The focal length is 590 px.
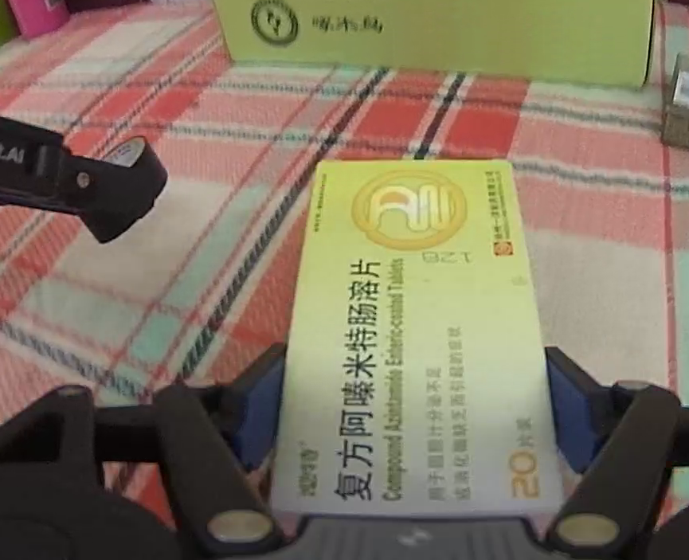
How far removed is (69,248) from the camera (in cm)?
28.6

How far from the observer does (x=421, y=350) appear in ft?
0.439

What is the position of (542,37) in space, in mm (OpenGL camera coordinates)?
(106, 131, -289)

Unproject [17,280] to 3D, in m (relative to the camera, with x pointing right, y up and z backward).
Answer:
(-0.171, -0.004, -0.275)

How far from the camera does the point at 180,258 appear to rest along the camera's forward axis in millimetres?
263

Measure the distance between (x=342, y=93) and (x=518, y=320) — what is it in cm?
23.7

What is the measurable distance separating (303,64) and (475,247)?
0.260m

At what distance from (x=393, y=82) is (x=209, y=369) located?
207mm

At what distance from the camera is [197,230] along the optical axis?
275 millimetres

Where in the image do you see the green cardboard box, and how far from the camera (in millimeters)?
[436,16], 305 millimeters

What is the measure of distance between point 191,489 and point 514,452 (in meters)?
0.071

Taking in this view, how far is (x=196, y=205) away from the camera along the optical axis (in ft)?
0.945

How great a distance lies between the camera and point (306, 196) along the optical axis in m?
0.276

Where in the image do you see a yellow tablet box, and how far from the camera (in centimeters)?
[416,326], 13.8 centimeters

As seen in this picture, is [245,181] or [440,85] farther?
[440,85]

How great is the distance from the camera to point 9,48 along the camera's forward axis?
56.1 cm

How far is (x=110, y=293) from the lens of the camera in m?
0.256

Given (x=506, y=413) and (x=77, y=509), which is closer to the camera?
(x=77, y=509)

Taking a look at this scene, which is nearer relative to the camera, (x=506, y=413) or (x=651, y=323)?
(x=506, y=413)
